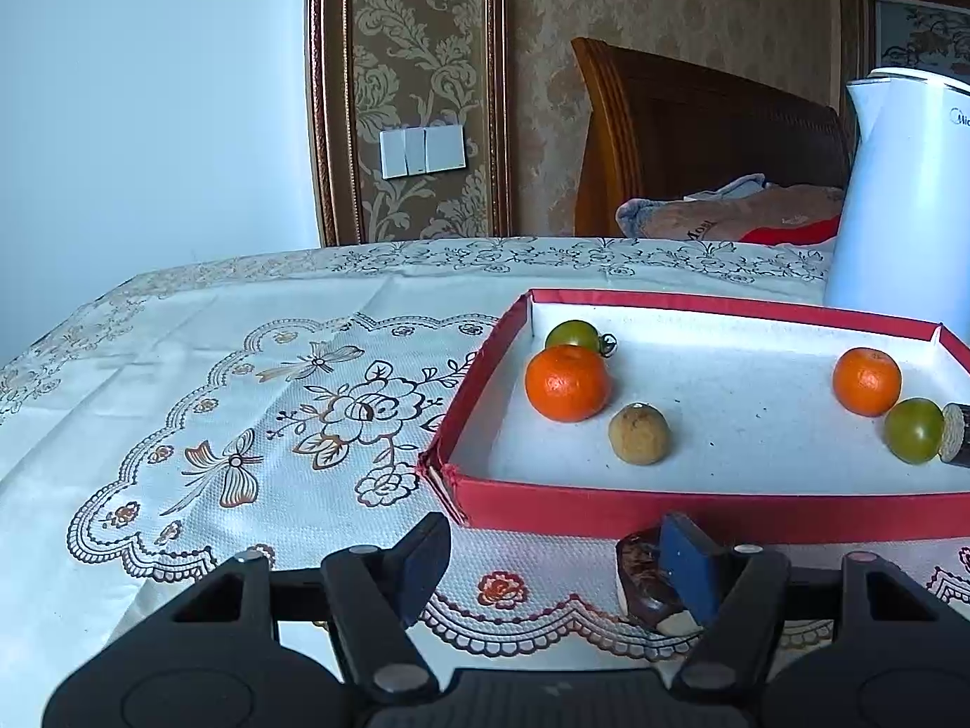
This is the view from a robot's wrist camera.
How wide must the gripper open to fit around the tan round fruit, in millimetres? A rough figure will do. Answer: 27
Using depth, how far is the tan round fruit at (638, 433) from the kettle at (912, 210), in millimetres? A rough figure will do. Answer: 308
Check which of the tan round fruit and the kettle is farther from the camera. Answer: kettle
